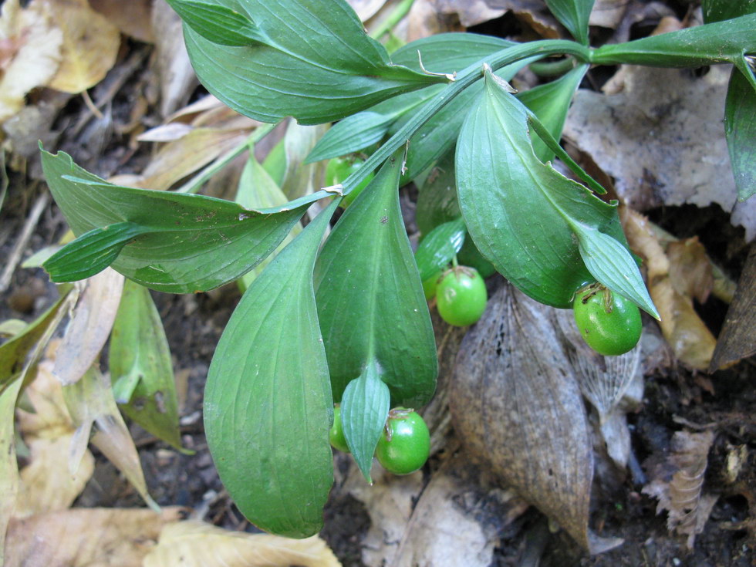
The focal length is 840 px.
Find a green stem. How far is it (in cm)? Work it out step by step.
Location: (457, 88)
Endpoints: (342, 183), (564, 39)
Span in pixels = √((564 − 342)² + (183 − 39)²) = 265 px
Real span ≈ 5.8 cm
Distance = focal length × real span / span in pixels = 840 × 5.8 / 265 = 18.4 cm
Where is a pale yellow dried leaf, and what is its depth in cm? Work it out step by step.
Location: (105, 427)
Endpoints: (79, 381), (156, 509)
Span in pixels = √((156 − 79)² + (509 − 381)²) = 149 px
Real span ≈ 4.0 cm
Distance = focal length × real span / span in pixels = 840 × 4.0 / 149 = 22.6 cm
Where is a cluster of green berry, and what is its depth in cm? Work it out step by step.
Location: (393, 440)
Endpoints: (330, 430), (430, 447)
Span in pixels = √((430 − 330)² + (447 − 430)²) = 101 px
Real span ≈ 2.2 cm
Distance = focal length × real span / span in pixels = 840 × 2.2 / 101 = 18.3 cm
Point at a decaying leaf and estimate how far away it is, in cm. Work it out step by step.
Location: (526, 412)
Endpoints: (489, 301), (591, 551)
Span in pixels = √((591 − 489)² + (551 − 301)²) = 270 px
Real span ≈ 6.7 cm
Distance = focal length × real span / span in pixels = 840 × 6.7 / 270 = 20.8 cm
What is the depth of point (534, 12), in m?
0.242
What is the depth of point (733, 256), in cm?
21.7
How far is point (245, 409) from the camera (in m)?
0.170
